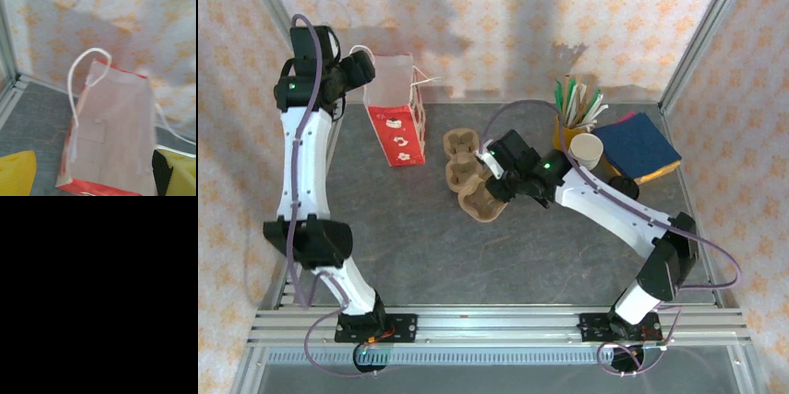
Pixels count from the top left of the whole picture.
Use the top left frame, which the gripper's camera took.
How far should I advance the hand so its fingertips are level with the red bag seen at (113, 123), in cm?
approx. 32.0 centimetres
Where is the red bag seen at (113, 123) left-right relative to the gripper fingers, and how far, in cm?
right 5.9 centimetres
